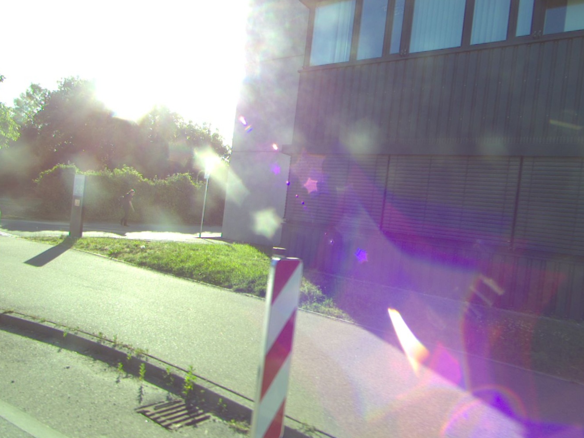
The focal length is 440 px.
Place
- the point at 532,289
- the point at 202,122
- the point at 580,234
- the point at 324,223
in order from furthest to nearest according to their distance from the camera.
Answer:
1. the point at 202,122
2. the point at 324,223
3. the point at 532,289
4. the point at 580,234

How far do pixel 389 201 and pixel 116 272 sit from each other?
18.3 feet

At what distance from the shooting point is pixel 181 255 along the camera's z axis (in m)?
10.2

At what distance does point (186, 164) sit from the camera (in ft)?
151

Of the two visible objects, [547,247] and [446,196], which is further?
[446,196]

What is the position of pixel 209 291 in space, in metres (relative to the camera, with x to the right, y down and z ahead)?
(-1.46, 1.23, 7.75)

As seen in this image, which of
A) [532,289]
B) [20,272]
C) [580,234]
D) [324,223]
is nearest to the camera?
[580,234]

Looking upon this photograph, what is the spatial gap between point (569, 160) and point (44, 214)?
2230cm

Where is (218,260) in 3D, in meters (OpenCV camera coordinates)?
(-1.62, 0.88, 9.71)

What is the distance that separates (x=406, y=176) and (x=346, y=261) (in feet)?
7.07

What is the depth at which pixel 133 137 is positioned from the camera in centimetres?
5515

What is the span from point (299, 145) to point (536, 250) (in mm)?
5556

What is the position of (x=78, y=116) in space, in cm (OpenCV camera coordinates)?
(-2646, -1218, 5600)

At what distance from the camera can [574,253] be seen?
261 inches

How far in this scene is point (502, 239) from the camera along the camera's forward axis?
730 centimetres

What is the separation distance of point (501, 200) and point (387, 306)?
2.69 m

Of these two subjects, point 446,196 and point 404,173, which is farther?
point 404,173

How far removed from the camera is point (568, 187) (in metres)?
6.80

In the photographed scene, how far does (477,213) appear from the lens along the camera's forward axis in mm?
7626

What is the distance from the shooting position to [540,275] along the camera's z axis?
7015mm

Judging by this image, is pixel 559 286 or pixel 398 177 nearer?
pixel 559 286

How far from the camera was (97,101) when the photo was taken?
2311 inches

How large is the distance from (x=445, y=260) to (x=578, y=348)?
2900 millimetres
